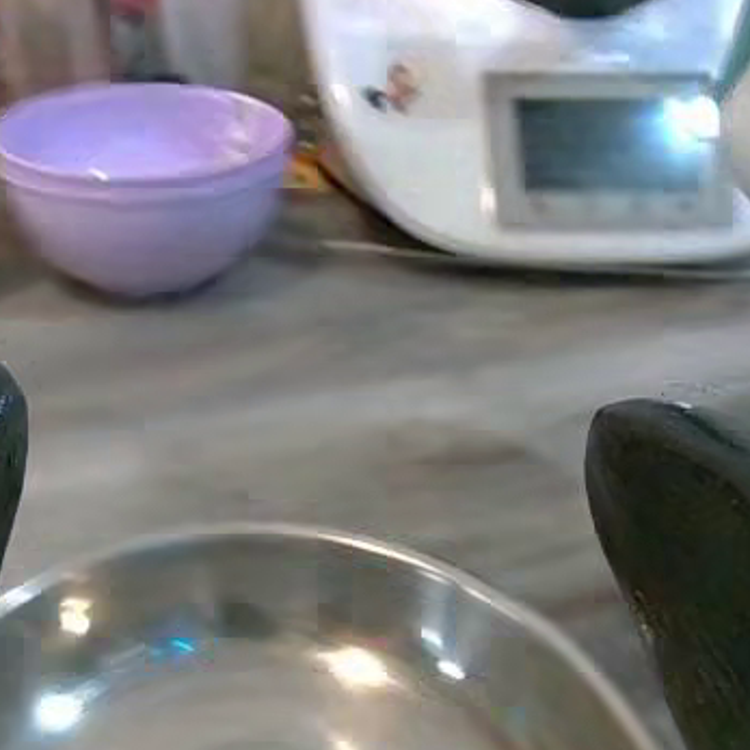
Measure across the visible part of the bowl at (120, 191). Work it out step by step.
Actual size ≈ 12.3 cm
Endpoints: (7, 191), (279, 191)
Apparent size = 279 - 7 = 272 px
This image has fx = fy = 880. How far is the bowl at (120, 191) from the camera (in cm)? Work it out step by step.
Depth = focal length · actual size / apparent size = 880 · 12.3 / 272 = 39.8 cm
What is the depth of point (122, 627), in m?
0.208
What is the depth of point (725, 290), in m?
0.442
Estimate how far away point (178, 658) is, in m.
0.209
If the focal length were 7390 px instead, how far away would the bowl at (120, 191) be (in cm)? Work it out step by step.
Depth = focal length · actual size / apparent size = 7390 · 12.3 / 272 = 334.2 cm
